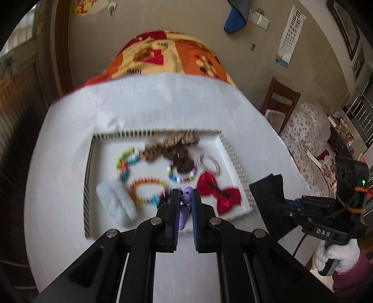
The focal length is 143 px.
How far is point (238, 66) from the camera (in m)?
0.741
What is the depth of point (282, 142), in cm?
51.7
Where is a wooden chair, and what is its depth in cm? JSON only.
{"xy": [287, 90], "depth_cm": 81.6}
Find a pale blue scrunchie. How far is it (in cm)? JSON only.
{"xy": [114, 202], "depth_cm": 20.7}
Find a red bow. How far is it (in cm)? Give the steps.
Location: (219, 193)
Opposite edges: (201, 173), (233, 207)
Size in the image = √((233 - 201)² + (207 - 173)²) = 47 px
Actual size ≈ 10.1 cm
Depth = focal length · actual size / size in the image = 143 · 10.1 / 47 = 30.7 cm
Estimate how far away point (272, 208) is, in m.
0.172
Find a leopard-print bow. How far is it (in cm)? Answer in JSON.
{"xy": [173, 149], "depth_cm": 33.0}
